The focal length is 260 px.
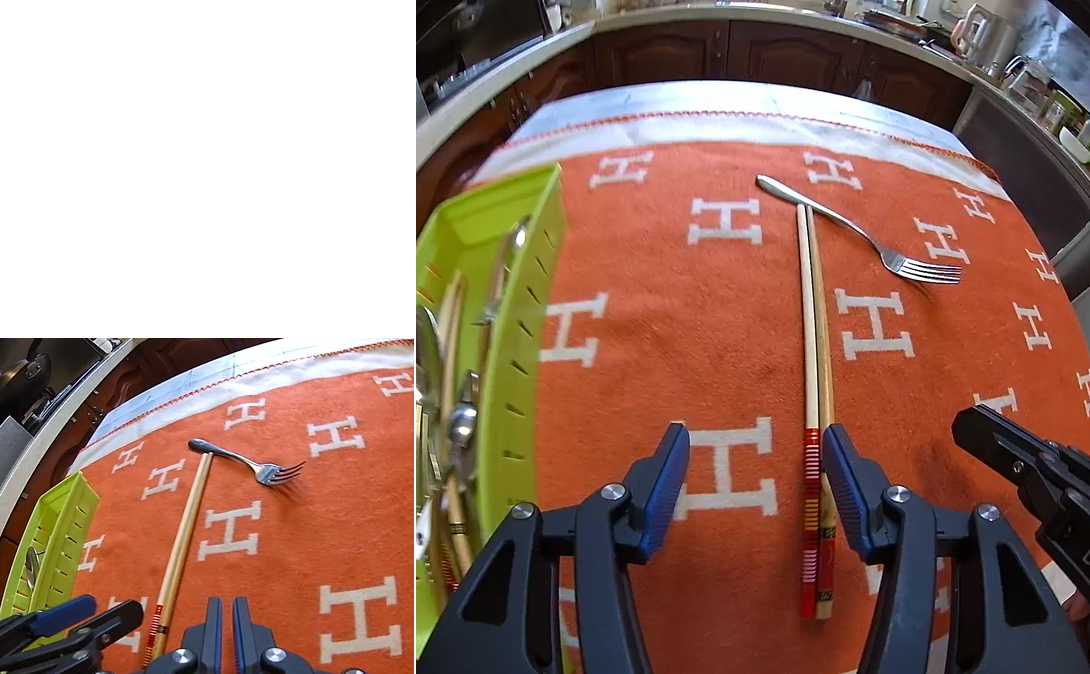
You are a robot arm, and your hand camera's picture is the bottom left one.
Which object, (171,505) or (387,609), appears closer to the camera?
(387,609)

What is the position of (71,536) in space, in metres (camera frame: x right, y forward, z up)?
(-0.156, 0.266, -0.031)

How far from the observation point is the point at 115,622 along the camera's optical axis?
131mm

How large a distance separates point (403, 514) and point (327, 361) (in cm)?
24.0

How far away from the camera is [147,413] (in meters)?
0.414

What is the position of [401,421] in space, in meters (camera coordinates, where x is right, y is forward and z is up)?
(0.165, 0.170, 0.080)

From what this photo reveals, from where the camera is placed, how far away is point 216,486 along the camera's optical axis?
8.87 inches

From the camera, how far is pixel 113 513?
28.5 cm

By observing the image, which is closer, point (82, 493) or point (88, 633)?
point (88, 633)

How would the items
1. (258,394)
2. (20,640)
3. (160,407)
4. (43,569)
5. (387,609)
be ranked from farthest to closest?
(160,407) > (258,394) > (43,569) > (20,640) > (387,609)

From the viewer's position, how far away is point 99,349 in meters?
0.780

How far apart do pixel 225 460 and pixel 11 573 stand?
311 millimetres

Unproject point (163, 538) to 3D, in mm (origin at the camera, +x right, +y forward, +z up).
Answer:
(-38, 220, -27)

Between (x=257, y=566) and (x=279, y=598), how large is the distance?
2.7 cm

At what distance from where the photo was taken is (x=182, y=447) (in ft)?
0.958

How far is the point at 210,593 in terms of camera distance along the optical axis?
0.167 m

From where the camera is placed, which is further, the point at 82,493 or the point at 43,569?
the point at 82,493

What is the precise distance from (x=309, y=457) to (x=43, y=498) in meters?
0.368

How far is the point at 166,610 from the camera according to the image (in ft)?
0.557

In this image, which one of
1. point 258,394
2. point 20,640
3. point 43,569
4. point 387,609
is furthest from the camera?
point 258,394

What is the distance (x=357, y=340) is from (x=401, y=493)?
30.8 centimetres

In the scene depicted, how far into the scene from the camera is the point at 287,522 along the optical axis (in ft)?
0.557

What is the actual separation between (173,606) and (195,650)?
3.90 inches
